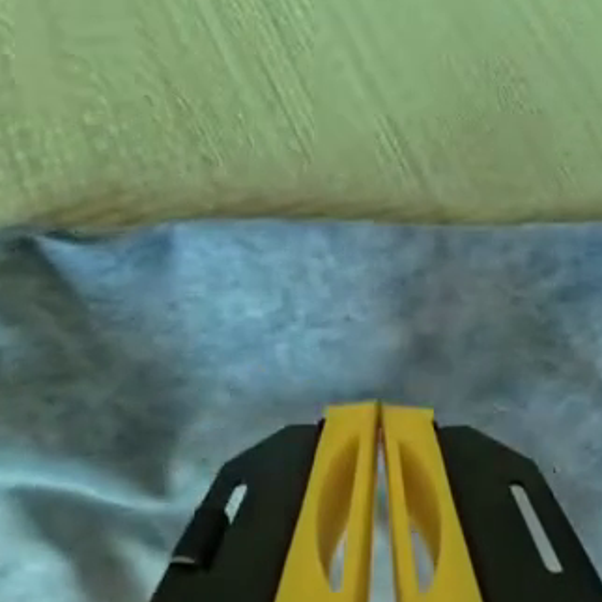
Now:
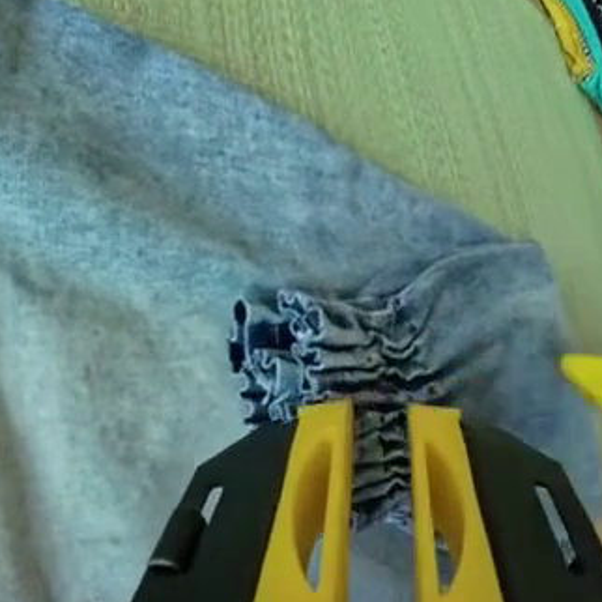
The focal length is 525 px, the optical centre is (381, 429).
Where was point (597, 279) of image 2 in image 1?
out of view
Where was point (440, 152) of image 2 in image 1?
[530, 119]
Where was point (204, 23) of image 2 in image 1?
[246, 87]
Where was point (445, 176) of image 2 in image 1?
[544, 147]
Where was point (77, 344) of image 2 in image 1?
hidden
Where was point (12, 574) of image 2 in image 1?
out of view
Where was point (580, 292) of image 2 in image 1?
out of view
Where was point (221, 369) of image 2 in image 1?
hidden
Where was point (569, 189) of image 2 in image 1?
out of view
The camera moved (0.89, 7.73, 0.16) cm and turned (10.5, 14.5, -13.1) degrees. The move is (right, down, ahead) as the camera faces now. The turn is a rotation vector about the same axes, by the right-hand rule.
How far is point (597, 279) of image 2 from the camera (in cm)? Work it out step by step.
Same point in image 1: out of view, so can't triangulate
Depth by eye ≈ 57.2 cm
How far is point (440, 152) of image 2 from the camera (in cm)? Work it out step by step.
Same point in image 1: (530, 119)
Lens distortion: too large to triangulate
Depth by eye ≈ 35.4 cm
